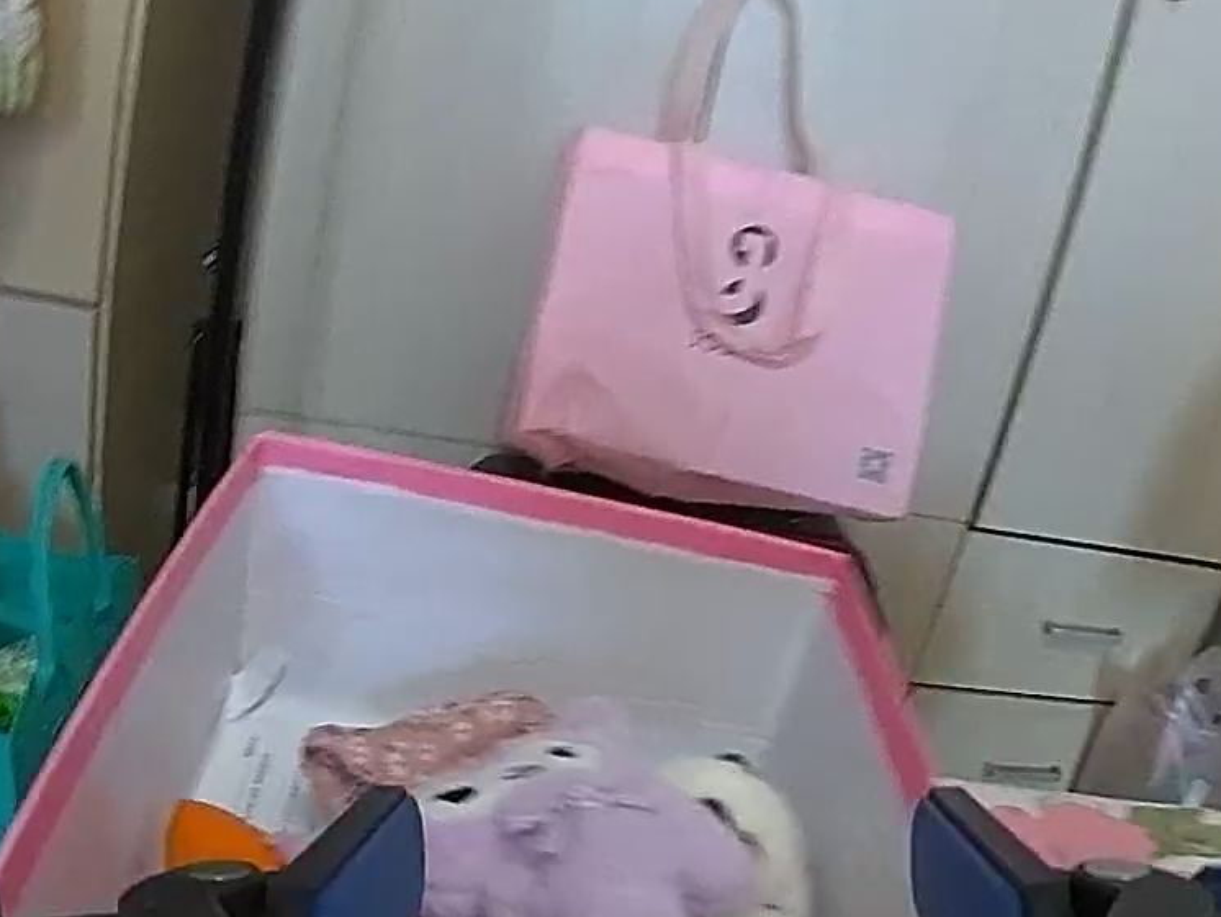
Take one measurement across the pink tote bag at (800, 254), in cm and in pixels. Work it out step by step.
Physical size: about 31.6 cm
Edges: (561, 199), (947, 289)
Apparent size = sqrt((947 - 561)^2 + (289 - 199)^2) = 396 px
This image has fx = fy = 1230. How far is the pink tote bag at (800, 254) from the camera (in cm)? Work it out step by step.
Distance from the camera = focal length * physical size / apparent size = 1230 * 31.6 / 396 = 98.2 cm
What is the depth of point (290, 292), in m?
1.000
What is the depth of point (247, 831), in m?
0.310
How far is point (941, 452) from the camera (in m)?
1.143
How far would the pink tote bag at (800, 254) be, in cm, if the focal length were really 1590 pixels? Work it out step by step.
Distance from the camera = focal length * physical size / apparent size = 1590 * 31.6 / 396 = 126.9 cm
